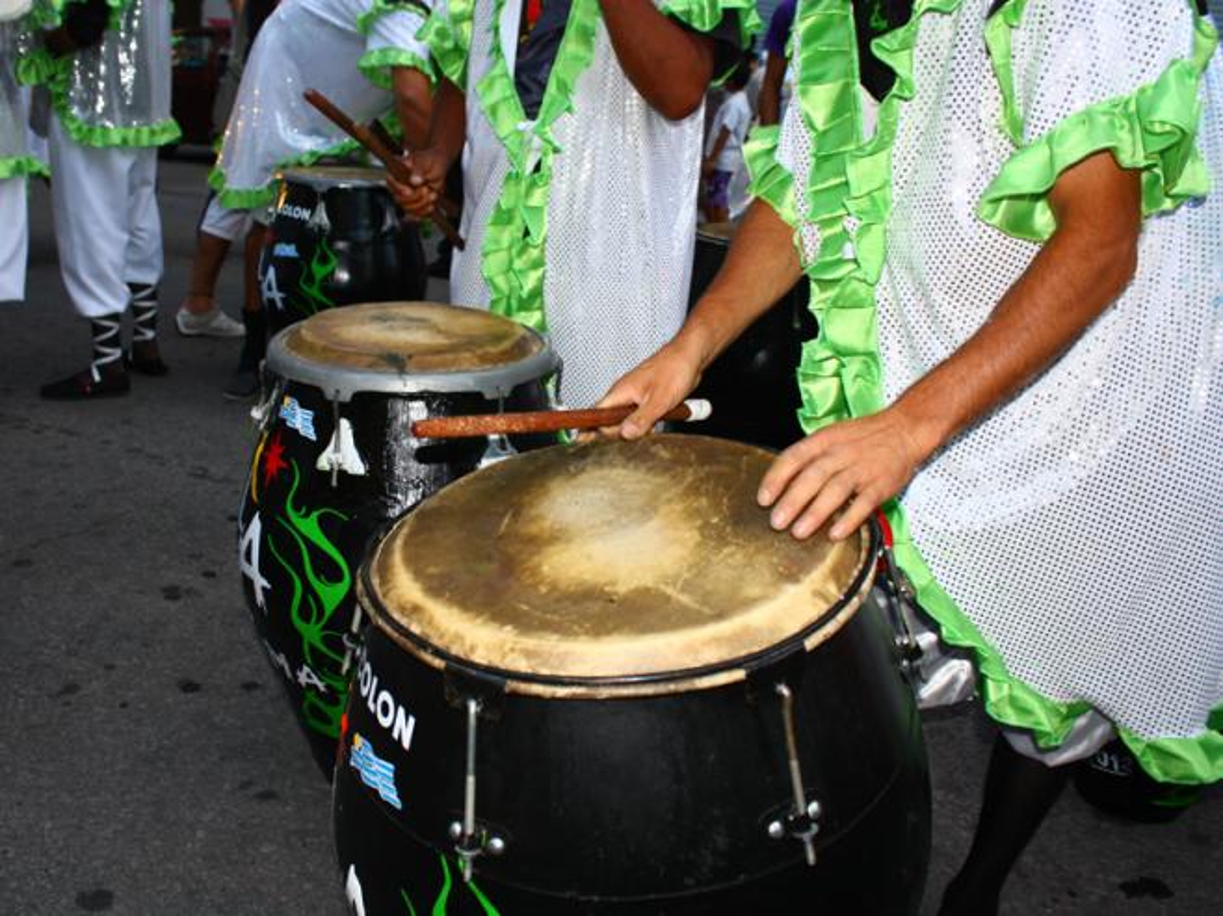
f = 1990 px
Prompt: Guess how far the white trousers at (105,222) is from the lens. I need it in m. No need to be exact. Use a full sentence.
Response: The distance between the lens and the white trousers at (105,222) is 4.27 metres.

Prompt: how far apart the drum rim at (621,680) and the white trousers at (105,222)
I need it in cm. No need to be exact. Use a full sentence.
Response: Going straight from the drum rim at (621,680) to the white trousers at (105,222) covers 290 centimetres.

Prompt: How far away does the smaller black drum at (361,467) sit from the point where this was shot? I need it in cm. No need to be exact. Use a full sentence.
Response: The distance from the camera to the smaller black drum at (361,467) is 229 centimetres.

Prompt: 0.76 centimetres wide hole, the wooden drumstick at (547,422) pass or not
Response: no

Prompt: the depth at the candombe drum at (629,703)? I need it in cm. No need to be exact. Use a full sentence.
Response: In this image, the depth of the candombe drum at (629,703) is roughly 169 centimetres.

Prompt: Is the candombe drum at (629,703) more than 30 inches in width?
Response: no

